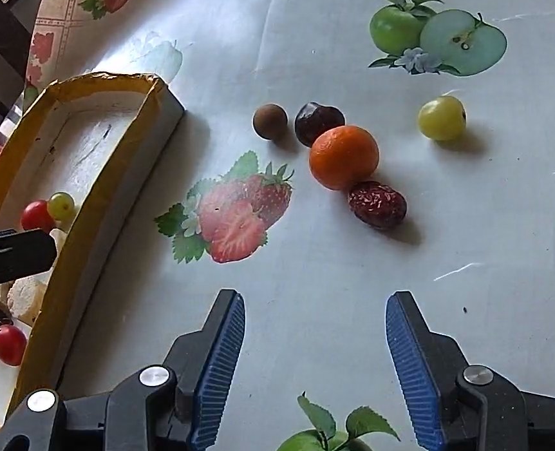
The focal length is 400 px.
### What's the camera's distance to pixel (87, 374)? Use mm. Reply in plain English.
Maybe 226 mm.

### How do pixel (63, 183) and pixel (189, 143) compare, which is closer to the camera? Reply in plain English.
Pixel (189, 143) is in front.

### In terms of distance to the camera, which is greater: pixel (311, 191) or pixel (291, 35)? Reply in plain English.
Pixel (291, 35) is the farther one.

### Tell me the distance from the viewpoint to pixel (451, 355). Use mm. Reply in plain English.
83 mm or so.

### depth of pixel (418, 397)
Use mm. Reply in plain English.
Roughly 82 mm from the viewpoint.

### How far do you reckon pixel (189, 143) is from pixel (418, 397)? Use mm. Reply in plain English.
They're about 242 mm apart.

